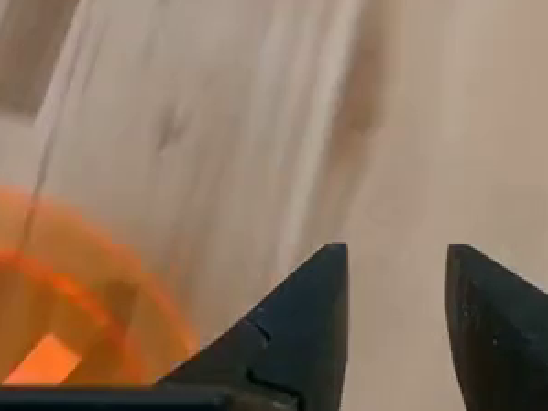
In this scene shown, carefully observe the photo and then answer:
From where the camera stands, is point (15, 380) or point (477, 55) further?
point (477, 55)

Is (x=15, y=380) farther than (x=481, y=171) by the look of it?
No

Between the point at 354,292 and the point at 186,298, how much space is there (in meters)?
0.058

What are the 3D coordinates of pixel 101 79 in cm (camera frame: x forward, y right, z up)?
(20.3, -5.6, 4.2)

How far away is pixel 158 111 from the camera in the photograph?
205mm

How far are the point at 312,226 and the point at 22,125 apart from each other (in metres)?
0.099

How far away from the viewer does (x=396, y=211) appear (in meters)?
0.218

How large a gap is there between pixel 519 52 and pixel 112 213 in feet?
0.555

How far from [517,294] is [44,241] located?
157 millimetres

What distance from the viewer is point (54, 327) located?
0.195 meters

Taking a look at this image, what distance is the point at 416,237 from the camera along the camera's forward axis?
8.61 inches

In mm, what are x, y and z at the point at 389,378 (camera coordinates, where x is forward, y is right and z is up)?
(214, 42, -62)

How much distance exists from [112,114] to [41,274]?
0.180ft

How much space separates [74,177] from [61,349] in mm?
54

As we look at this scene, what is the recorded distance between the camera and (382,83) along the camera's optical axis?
220 millimetres

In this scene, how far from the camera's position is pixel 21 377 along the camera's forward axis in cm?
19.2

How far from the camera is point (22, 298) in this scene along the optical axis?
0.194m

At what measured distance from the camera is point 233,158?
0.684 ft

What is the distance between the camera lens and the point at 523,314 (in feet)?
0.242

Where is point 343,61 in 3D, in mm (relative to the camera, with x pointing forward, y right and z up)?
(218, 26, 54)
